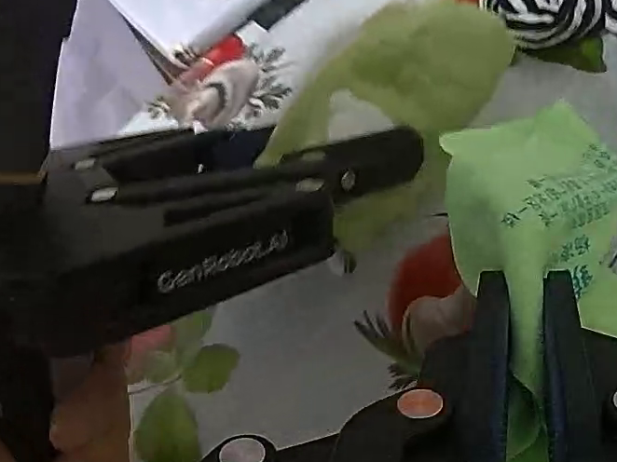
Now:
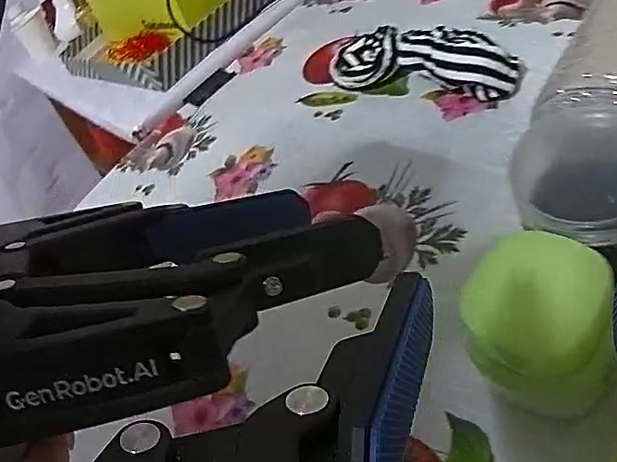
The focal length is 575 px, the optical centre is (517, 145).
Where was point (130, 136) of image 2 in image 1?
[174, 57]
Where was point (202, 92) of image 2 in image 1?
[275, 8]
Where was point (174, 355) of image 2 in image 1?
on the gripper
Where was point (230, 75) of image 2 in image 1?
out of view
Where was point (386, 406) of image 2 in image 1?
on the gripper
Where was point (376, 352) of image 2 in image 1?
on the gripper
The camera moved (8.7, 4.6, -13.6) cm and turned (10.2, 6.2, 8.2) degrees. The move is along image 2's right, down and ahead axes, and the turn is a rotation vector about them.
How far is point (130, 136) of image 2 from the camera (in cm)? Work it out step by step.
Match in image 1: (174, 57)
Lens distortion: too large to triangulate
Depth by eye ~ 46.7 cm
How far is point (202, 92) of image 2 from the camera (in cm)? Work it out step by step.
Match in image 1: (275, 8)
Lens distortion: too large to triangulate
Depth by eye ~ 47.4 cm
